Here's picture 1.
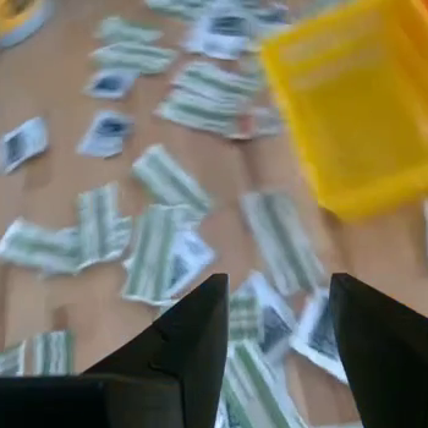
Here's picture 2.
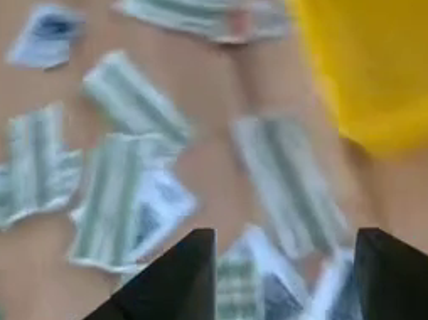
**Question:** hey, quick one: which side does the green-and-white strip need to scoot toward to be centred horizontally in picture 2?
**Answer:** left

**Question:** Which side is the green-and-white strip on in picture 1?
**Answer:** right

